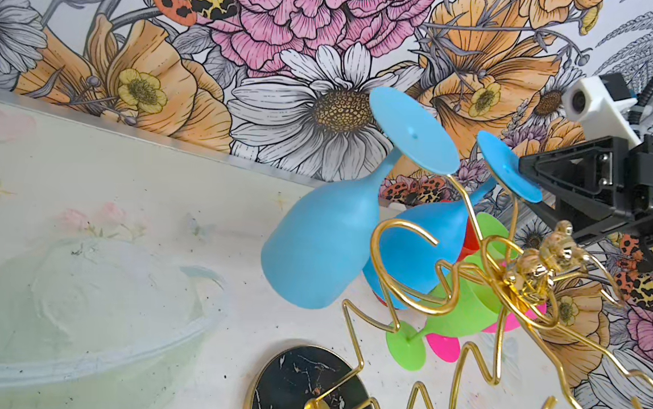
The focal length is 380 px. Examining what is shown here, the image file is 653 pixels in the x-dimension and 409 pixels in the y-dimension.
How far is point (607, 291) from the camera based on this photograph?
747mm

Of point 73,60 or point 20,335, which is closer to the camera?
point 20,335

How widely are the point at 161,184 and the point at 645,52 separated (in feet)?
2.73

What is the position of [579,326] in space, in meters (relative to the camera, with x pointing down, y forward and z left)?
(0.250, 0.777, -0.552)

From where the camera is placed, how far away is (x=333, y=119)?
64.2 centimetres

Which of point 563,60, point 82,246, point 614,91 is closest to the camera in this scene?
point 614,91

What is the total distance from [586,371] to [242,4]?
89.1 cm

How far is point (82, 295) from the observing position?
39.0 cm

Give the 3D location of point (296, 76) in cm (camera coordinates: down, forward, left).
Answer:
(-16.9, 57.7, 4.1)

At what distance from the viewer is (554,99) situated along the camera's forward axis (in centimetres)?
70.4

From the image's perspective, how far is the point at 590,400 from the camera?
727 mm

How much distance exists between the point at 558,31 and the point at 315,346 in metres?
0.58

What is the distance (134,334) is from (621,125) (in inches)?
19.40

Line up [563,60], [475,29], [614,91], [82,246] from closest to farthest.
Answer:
[614,91] → [82,246] → [475,29] → [563,60]

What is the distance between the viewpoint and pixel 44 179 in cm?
44.8

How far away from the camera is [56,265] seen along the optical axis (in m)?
0.40

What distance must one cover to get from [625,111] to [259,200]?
1.509 ft

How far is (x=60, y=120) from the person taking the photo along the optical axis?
508 mm

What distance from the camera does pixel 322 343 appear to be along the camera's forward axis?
48.9cm

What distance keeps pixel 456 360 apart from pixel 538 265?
1.398 ft

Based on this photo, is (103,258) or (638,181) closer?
(638,181)

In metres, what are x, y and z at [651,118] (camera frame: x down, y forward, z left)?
(-0.160, 0.743, -0.658)

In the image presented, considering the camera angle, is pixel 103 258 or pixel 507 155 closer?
pixel 507 155
